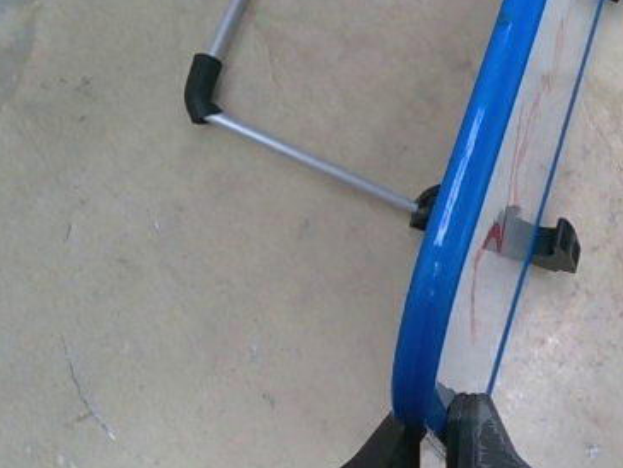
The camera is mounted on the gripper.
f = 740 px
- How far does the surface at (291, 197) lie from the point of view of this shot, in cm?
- About 30.4 cm
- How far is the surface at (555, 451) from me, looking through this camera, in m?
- About 0.300 m
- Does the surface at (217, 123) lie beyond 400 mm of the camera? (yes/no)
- No
